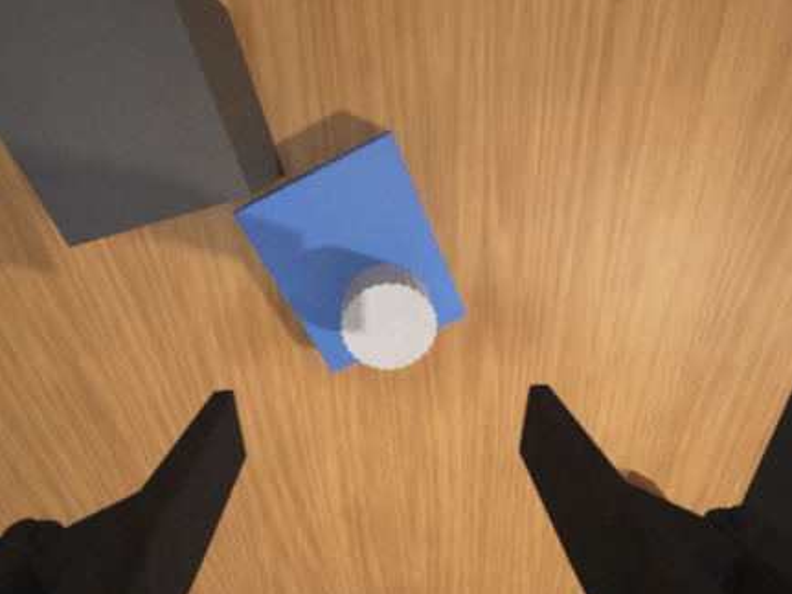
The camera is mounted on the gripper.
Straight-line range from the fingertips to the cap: 4.9 cm.
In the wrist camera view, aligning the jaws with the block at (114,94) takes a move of 6.9 cm to the left and 8.3 cm up.
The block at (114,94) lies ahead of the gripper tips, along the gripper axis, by 2.8 cm.
